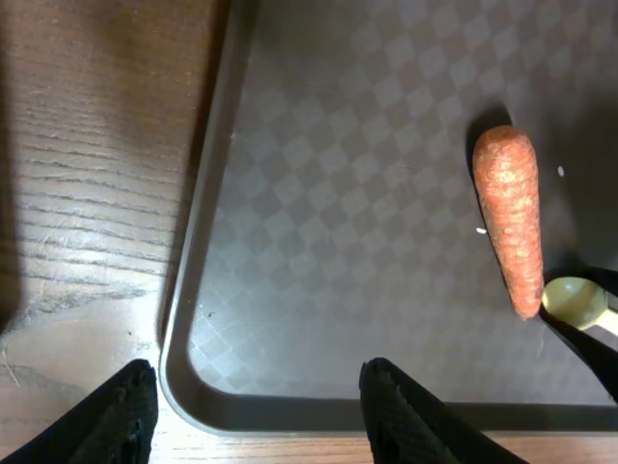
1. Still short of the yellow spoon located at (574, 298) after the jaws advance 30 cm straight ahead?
no
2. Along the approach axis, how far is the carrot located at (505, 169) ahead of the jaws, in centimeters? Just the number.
11.3
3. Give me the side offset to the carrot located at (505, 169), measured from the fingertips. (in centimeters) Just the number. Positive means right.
+11.5
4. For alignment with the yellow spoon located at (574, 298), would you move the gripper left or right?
right
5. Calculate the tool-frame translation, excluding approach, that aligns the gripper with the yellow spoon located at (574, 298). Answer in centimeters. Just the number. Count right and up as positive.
[+19.2, -7.2]
